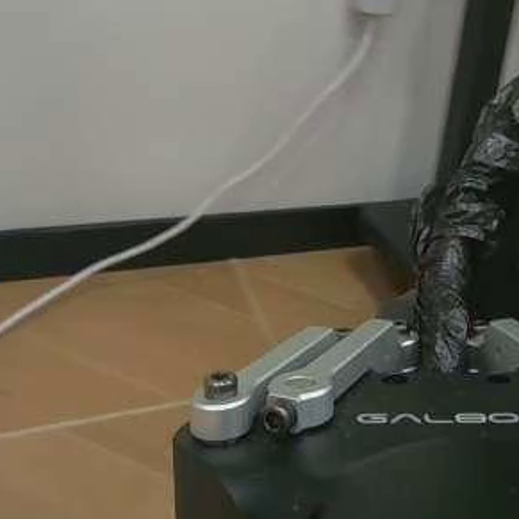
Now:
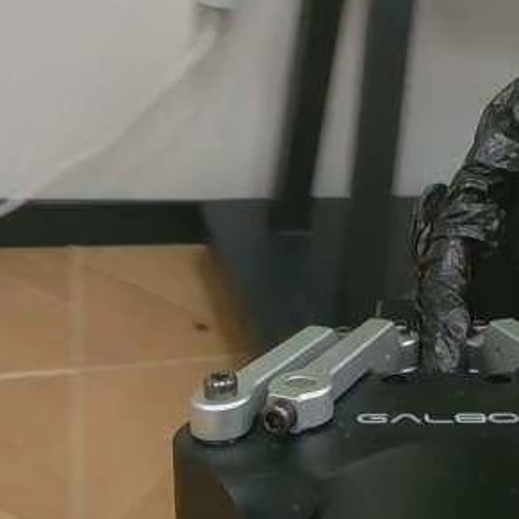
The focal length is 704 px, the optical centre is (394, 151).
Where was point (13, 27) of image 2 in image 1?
[185, 47]
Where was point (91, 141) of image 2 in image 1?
[254, 154]
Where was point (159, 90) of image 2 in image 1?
[316, 98]
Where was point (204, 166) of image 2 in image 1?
[355, 170]
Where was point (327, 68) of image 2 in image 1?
[497, 67]
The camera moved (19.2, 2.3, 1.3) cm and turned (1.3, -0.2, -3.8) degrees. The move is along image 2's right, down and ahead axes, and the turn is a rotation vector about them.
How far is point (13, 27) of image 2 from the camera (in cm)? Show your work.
Match in image 1: (185, 47)
Lens distortion: small
Without the rotation = (185, 47) rotated by (-1.3, 0.2, 3.8) degrees = (195, 50)
Parallax in x = 195 - 13 = 182 px
Pixels from centre = 195 - 394 = -199 px
Depth = (focal length * move right - pixels from centre * move ahead) / parallax = (704 * 19.2 - (-199) * 1.3) / 182 = (13516.8 - (-258.7)) / 182 = 13775.5 / 182 = 75.7 cm
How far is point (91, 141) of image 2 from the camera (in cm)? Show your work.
Match in image 1: (254, 154)
Lens distortion: small
Without the rotation = (254, 154) rotated by (-1.3, 0.2, 3.8) degrees = (256, 161)
Parallax in x = 256 - 91 = 165 px
Pixels from centre = 256 - 394 = -138 px
Depth = (focal length * move right - pixels from centre * move ahead) / parallax = (704 * 19.2 - (-138) * 1.3) / 165 = (13516.8 - (-179.4)) / 165 = 13696.2 / 165 = 83.0 cm
